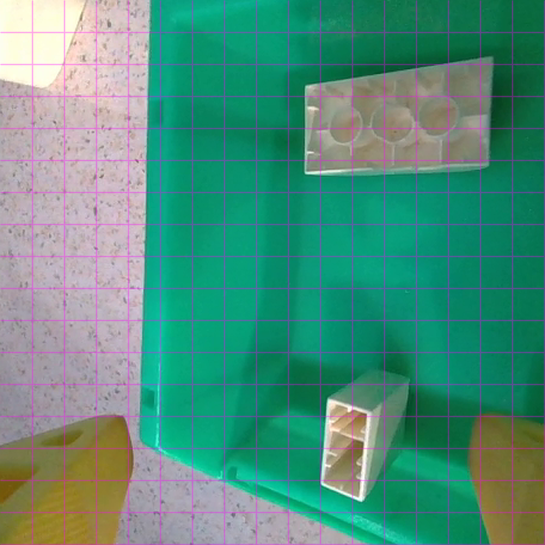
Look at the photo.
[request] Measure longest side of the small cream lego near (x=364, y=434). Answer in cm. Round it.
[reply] 5
